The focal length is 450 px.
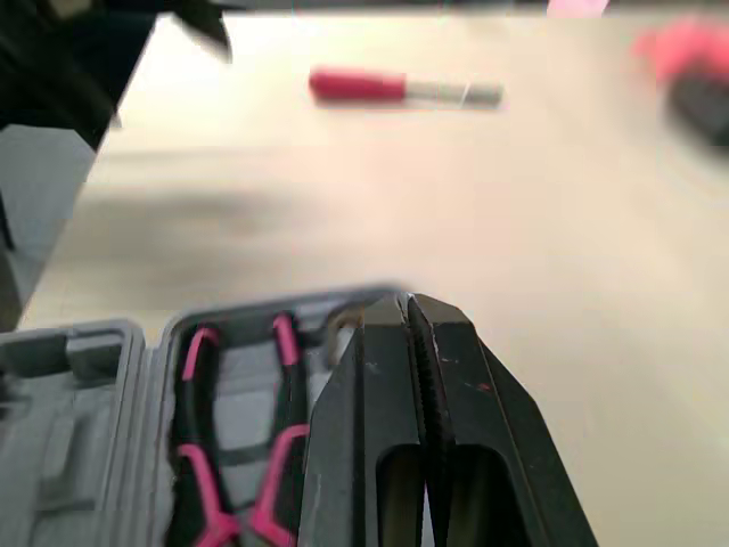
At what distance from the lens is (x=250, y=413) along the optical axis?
193 mm

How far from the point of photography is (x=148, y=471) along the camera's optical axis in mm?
167

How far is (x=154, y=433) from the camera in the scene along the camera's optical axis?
17.7 cm

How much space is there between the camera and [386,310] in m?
0.081

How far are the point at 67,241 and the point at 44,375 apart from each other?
104 mm

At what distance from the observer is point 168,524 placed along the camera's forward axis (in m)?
0.159

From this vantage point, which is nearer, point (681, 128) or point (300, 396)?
point (300, 396)

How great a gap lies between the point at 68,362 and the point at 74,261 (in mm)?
83

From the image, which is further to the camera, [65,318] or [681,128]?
[681,128]

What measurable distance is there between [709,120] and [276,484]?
444 mm

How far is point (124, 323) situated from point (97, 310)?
4.5 cm

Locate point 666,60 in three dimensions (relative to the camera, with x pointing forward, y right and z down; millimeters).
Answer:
(460, 317, -223)

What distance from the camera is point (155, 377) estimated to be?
0.631 feet

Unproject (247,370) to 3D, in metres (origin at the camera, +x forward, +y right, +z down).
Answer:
(0.207, -0.055, 0.046)

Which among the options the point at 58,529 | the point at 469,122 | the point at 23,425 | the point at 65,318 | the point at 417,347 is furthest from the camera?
the point at 469,122

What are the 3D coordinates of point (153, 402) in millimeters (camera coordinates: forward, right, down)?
(185, -89, 55)

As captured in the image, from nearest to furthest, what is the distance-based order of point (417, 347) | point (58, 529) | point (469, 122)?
1. point (417, 347)
2. point (58, 529)
3. point (469, 122)

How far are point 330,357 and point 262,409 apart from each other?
39 millimetres

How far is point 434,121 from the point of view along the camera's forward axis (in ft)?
1.278

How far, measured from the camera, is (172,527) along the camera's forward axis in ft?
0.519

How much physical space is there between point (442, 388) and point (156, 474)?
15.2 centimetres

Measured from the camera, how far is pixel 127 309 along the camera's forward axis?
23.7cm

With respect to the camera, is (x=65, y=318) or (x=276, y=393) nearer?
(x=276, y=393)
